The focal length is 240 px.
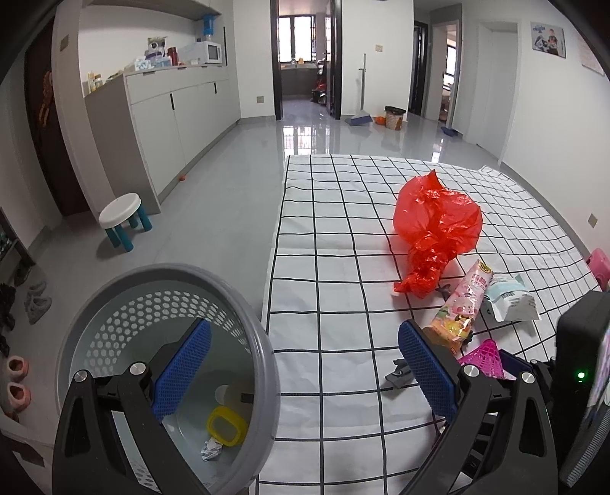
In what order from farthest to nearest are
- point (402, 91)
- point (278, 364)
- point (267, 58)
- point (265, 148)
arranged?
point (402, 91), point (267, 58), point (265, 148), point (278, 364)

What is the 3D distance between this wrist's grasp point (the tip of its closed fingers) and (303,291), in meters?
0.103

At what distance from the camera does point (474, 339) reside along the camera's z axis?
186mm

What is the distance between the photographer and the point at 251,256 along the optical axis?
0.926 meters

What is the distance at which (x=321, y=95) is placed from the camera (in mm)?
3509

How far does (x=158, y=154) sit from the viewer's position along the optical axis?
1071 millimetres

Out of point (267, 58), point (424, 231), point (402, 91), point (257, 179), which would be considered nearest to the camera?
point (424, 231)

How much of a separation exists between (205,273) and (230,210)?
101.2 centimetres

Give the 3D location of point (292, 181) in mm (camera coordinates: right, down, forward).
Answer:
(-23, -131, 400)

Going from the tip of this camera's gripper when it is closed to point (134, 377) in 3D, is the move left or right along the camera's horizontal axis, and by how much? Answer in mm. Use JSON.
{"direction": "left", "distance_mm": 59}

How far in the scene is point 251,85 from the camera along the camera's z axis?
90.65 inches

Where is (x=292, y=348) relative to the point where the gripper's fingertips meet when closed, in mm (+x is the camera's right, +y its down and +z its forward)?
(-11, 46, 61)

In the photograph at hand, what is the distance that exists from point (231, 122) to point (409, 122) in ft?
8.527

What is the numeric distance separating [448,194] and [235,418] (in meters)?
0.433

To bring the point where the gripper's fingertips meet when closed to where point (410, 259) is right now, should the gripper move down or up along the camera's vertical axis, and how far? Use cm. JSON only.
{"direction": "up", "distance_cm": 3.0}

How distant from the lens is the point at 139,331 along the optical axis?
25.7cm

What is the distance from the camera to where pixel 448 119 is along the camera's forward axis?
2.739 meters

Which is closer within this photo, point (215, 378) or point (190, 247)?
point (215, 378)

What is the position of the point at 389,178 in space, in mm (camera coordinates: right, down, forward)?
(168, -153, 427)

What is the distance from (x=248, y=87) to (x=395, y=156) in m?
2.020

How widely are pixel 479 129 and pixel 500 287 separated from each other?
354.8 centimetres

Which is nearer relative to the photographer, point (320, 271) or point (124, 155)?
point (320, 271)

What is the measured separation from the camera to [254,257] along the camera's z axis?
3.024ft

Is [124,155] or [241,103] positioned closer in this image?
[124,155]

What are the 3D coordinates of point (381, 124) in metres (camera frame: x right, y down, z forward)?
(0.963, -1.654, 2.516)

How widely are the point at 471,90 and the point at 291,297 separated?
3835mm

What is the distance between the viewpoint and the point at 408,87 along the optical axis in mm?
2218
